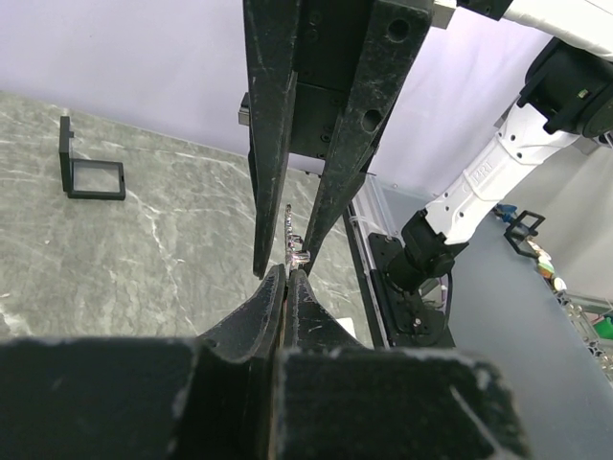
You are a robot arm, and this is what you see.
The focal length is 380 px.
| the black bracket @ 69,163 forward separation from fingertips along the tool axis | 26.3 centimeters |
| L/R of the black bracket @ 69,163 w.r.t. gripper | Left |
